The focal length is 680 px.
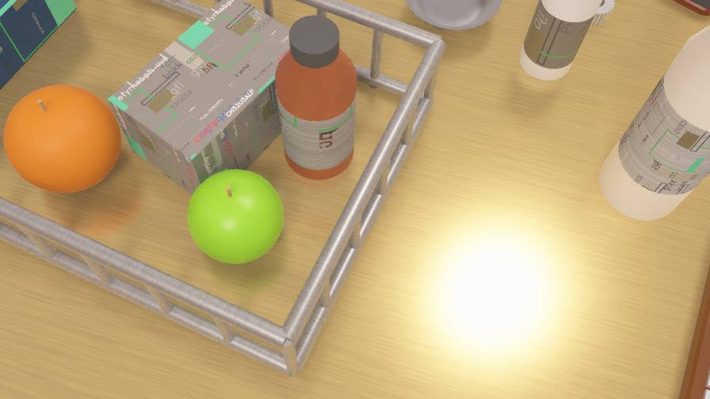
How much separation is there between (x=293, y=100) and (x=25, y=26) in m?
0.254

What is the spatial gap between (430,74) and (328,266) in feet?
0.511

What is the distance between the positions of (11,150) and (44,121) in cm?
3.2

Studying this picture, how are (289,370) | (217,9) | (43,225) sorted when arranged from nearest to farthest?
(43,225), (289,370), (217,9)

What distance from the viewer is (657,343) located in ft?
1.499

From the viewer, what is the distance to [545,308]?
1.530 ft

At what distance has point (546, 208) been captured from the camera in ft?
1.647

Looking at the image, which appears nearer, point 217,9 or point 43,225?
point 43,225

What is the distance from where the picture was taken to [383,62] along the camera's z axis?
561 mm

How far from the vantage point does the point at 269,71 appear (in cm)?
46.8

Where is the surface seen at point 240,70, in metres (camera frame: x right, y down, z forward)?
(-0.078, -0.089, 0.468)

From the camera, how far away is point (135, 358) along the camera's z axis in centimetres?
44.4

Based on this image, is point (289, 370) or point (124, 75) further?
point (124, 75)

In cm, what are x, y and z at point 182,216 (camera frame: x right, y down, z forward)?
(-12.4, 1.2, 49.2)

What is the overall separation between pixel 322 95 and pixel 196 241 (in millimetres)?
125

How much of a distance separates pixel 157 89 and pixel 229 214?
0.103m

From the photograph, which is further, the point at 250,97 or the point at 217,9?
the point at 217,9

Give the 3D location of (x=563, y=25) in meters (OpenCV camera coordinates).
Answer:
(0.152, -0.127, 0.501)

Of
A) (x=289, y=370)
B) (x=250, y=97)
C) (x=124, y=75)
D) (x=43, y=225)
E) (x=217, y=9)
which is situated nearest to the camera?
(x=43, y=225)

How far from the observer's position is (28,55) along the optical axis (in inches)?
21.68

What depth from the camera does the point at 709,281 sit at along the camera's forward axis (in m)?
0.469

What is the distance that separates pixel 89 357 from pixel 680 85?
400mm

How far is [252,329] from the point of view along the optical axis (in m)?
0.376
